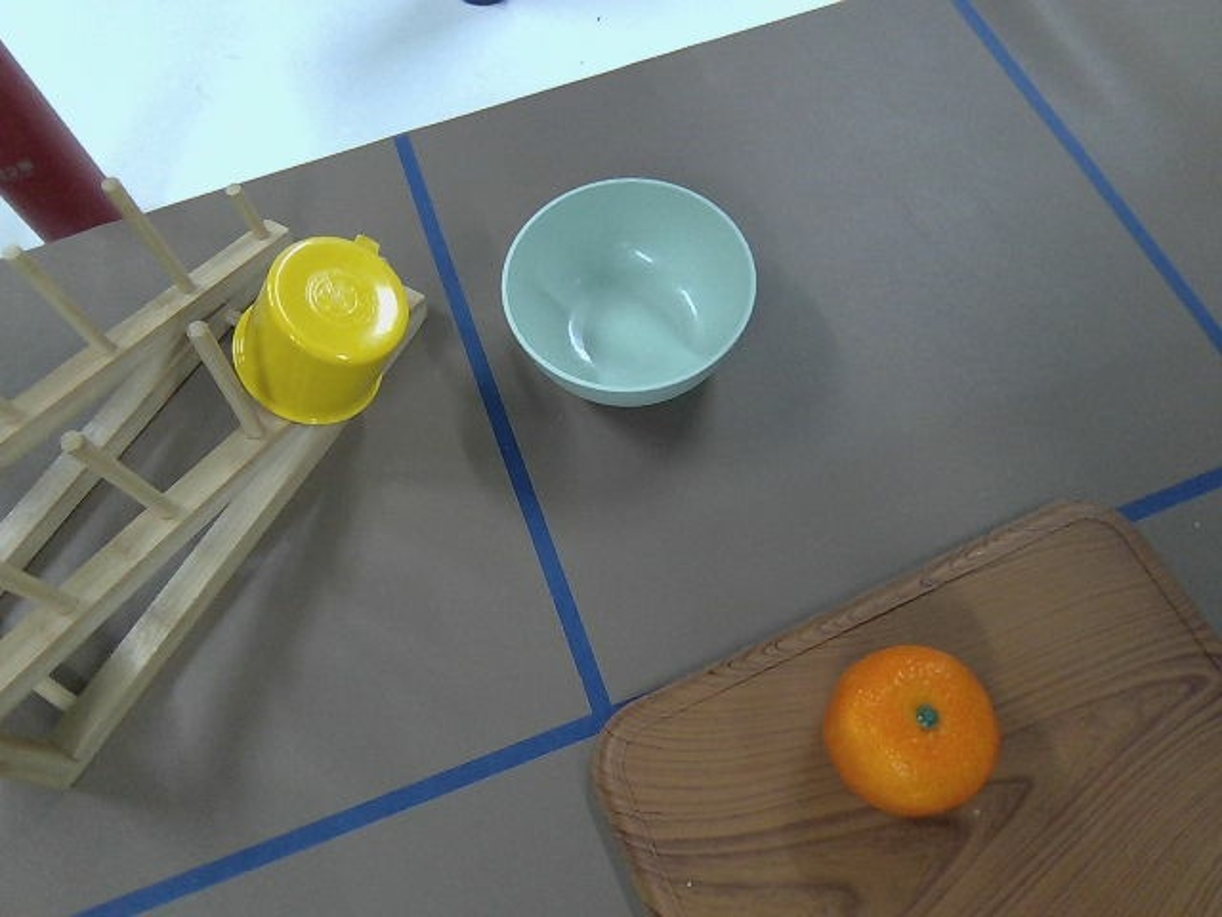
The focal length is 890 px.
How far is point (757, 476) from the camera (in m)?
0.48
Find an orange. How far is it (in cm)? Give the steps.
Pixel: (909, 721)
Endpoints: (836, 768), (986, 693)
Apparent size = √((986 - 836)² + (768 - 693)²) = 168 px
Real size ≈ 7.0 cm
Distance = focal length · real size / apparent size = 890 · 7.0 / 168 = 37.1 cm
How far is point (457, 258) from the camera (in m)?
0.55
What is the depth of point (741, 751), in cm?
41.3
